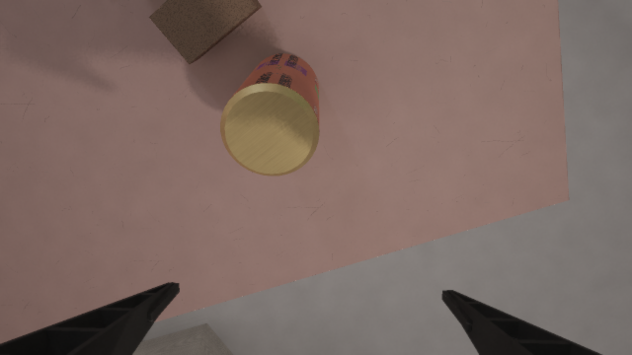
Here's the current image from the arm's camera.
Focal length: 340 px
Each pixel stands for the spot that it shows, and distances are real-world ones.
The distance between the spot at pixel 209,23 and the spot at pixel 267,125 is 5 in.
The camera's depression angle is 61 deg.
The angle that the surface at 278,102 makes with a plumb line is 90 deg.
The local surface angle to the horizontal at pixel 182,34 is 0 deg.
